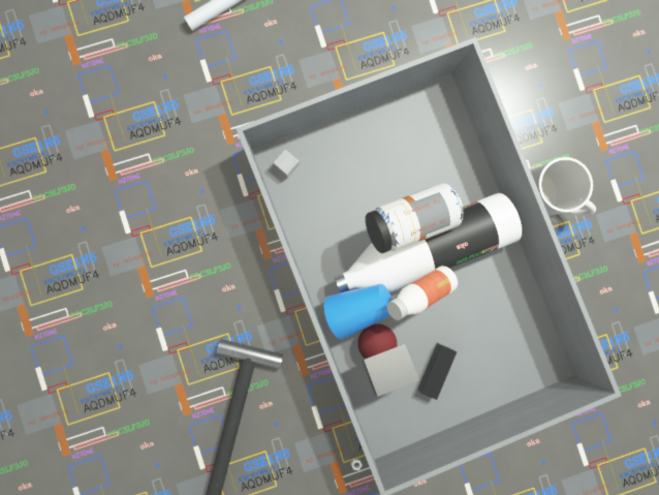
[request] Say whether the block @ (x=286, y=163) sits closer to the lens than the jar @ (x=414, y=218) does. True or false?
[reply] False
[request] Checking: how far is the cup @ (x=356, y=309) from my camera right now in centimeters?
[reply] About 74.0 cm from the camera.
[request] distance camera the mug @ (x=564, y=187)
Measure in centimeters.
[reply] It's about 83.3 cm away.
[request] Say how far the block @ (x=286, y=163) is from the mug @ (x=564, y=187). Measure in centimeters.
[reply] About 48.6 cm apart.
[request] the point at (x=67, y=408) further than 190 cm from cam
True or false?
[reply] False
[request] How far does the point at (x=476, y=218) lie from the point of view of this shot in centimeters?
[reply] 76.9 cm.
[request] Tell me the distance between the camera and the point at (x=432, y=73). Measure in centimeters.
[reply] Roughly 82.0 cm.
